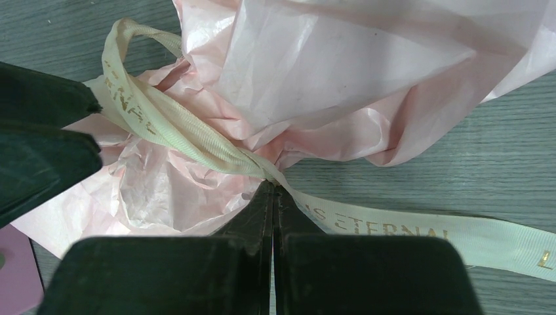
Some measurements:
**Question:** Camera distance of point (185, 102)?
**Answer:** Point (185, 102) sits about 12.6 centimetres away.

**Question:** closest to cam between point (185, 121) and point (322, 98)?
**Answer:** Point (322, 98), I think.

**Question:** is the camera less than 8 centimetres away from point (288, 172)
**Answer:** No.

